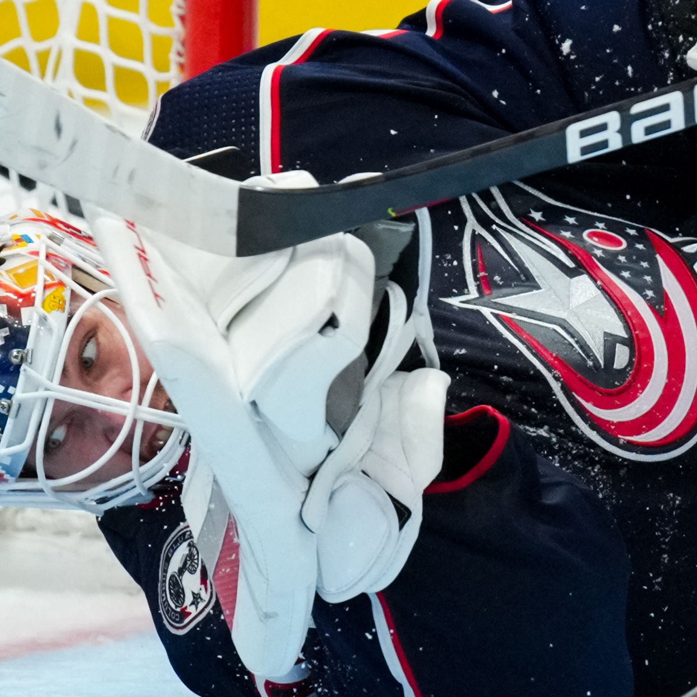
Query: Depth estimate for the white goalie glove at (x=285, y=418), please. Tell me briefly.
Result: I'd say 4.9 feet.
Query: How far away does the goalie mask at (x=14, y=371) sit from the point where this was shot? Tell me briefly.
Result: Somewhere near 5.5 feet.
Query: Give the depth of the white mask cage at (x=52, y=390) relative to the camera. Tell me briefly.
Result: I'd say 5.5 feet.
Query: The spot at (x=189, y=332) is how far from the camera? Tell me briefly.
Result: 4.8 feet from the camera.
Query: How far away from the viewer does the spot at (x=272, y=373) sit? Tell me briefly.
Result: It's about 4.8 feet away.
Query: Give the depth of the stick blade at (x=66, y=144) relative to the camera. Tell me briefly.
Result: It's about 4.8 feet away.
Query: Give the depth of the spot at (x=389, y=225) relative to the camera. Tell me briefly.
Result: Estimated at 5.2 feet.
